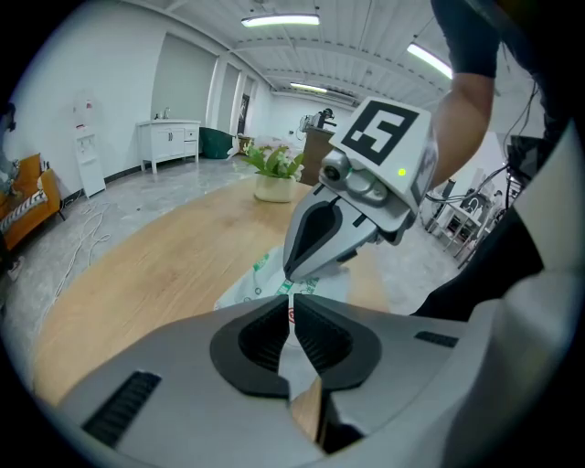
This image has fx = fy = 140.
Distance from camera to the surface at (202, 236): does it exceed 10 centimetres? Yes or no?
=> yes
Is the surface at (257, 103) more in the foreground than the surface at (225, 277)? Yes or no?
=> no
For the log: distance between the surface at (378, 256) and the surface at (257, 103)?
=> 526.0 centimetres
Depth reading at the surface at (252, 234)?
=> 27.5 centimetres
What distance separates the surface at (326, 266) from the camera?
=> 11.9 centimetres
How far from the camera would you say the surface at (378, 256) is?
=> 111.5 centimetres
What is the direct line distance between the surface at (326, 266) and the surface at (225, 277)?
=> 14.8 centimetres
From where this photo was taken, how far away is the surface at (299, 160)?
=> 39.6 centimetres
